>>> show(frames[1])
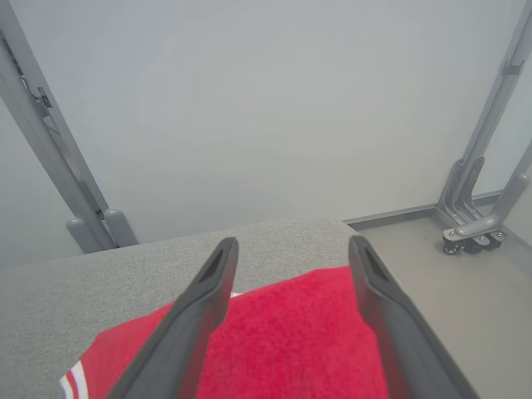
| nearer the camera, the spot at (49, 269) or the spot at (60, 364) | the spot at (60, 364) |
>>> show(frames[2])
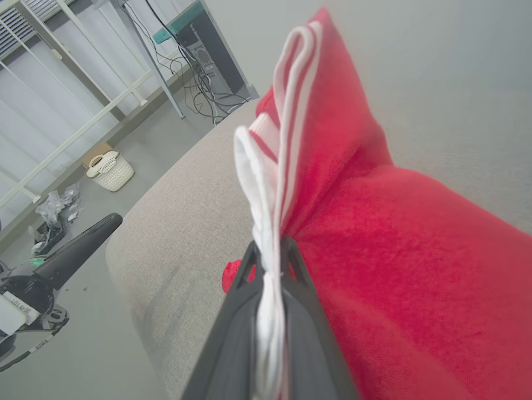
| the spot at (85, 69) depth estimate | 172 centimetres |
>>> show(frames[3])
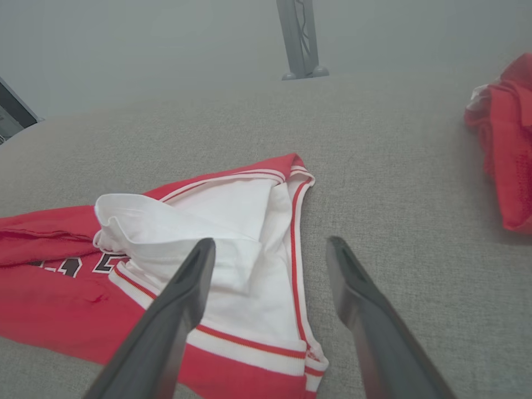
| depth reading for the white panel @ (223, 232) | 17 centimetres |
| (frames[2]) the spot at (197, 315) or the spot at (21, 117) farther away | the spot at (21, 117) |
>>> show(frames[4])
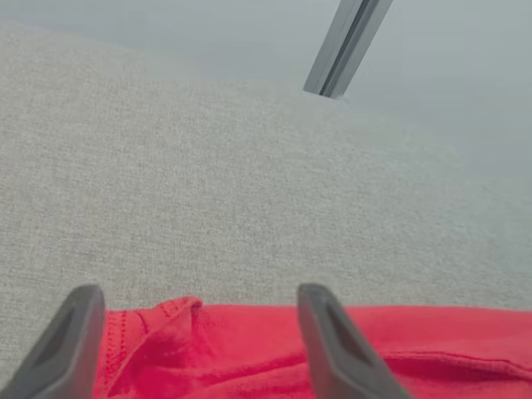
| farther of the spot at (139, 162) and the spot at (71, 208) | the spot at (139, 162) |
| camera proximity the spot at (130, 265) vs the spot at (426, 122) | the spot at (130, 265) |
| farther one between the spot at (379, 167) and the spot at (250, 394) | the spot at (379, 167) |
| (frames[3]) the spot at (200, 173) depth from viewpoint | 29 centimetres |
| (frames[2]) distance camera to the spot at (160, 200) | 53 centimetres |
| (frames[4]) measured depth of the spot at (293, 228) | 26 centimetres |
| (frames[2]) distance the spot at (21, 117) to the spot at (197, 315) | 198 centimetres |
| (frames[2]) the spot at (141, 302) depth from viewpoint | 36 centimetres |
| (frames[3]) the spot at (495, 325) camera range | 14 centimetres |
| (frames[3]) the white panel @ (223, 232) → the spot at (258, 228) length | 2 centimetres |
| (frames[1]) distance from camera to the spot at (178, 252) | 34 centimetres |
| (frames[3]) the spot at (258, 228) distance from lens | 18 centimetres |
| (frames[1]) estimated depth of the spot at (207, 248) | 34 centimetres |
